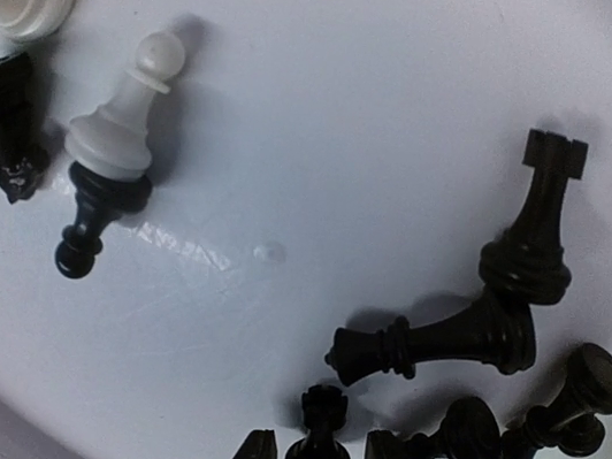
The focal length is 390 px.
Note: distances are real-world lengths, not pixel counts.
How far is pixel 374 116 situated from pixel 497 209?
2.9cm

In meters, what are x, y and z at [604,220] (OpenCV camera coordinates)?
(0.061, -0.002, 0.064)

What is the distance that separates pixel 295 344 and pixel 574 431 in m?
0.084

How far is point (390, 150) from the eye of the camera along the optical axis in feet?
0.209

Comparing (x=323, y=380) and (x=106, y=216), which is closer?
(x=106, y=216)

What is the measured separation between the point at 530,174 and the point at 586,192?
14mm

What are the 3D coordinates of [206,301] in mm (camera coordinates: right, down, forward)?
(-21, 15, 81)

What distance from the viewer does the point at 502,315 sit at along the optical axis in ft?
0.205

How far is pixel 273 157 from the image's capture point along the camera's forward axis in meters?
0.066

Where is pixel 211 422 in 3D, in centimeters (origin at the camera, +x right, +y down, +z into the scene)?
(-2.7, 5.5, 10.0)

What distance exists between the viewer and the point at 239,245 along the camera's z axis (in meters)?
0.074

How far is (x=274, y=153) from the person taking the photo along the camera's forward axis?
0.217 ft

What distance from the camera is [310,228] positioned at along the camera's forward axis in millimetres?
71

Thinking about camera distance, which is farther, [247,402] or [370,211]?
[247,402]

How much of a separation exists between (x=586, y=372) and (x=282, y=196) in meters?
0.079

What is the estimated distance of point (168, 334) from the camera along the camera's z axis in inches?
3.40

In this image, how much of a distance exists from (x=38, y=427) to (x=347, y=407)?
5.09 inches

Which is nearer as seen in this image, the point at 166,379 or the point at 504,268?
the point at 504,268

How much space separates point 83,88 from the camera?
0.063 m

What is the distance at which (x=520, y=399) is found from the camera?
8.6 centimetres

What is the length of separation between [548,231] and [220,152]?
0.058m
